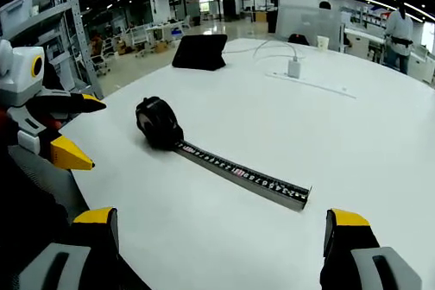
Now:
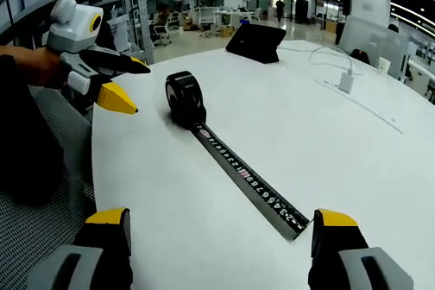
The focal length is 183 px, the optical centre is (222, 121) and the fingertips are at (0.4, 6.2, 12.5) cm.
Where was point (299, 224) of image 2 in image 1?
[302, 195]
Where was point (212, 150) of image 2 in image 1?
[201, 162]
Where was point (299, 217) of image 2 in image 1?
[300, 190]
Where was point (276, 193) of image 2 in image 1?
[273, 179]
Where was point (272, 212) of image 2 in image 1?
[275, 194]
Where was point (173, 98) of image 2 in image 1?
[148, 125]
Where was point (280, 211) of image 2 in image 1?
[283, 191]
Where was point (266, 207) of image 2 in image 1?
[269, 192]
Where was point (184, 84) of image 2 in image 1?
[157, 109]
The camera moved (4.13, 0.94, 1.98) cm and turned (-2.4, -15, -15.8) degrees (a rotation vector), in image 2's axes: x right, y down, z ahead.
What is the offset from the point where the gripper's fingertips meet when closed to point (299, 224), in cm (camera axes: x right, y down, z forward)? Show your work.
In image 1: (302, 195)
Lens distortion: too large to triangulate
Depth by eye ~ 15.7 cm
Right of the camera ~ 8.0 cm
Down from the camera ~ 10.8 cm
Offset = (right, down, depth) - fingertips = (8.0, 10.8, 15.7) - (0.4, 6.2, 12.5) = (7.6, 4.6, 3.2) cm
Is that point where the fingertips would close? no
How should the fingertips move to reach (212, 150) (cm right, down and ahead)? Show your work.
In image 1: (201, 162)
Lens distortion: small
Without the rotation = (201, 162) rotated by (2.4, 15, 15.8) degrees = (239, 153)
Disparity in x = 239 - 212 = 27 px
Pixels from centre = 239 - 222 = 17 px
Depth = (focal length * move right - pixels from centre * move ahead) / disparity = (183 * 4.13 - 17 * 1.98) / 27 = (755.79 - 33.66) / 27 = 722.13 / 27 = 26.7 cm
Right of the camera = (x - centre x) * depth / focal length = (212 - 222) * 26.7 / 183 = -1.5 cm
Down from the camera = (y - centre y) * depth / focal length = (150 - 121) * 26.7 / 183 = 4.2 cm
Offset = (right, down, depth) - fingertips = (-1.5, 4.2, 26.7) - (0.4, 6.2, 12.5) = (-1.9, -2.0, 14.2) cm
Is that point where the fingertips would close? no
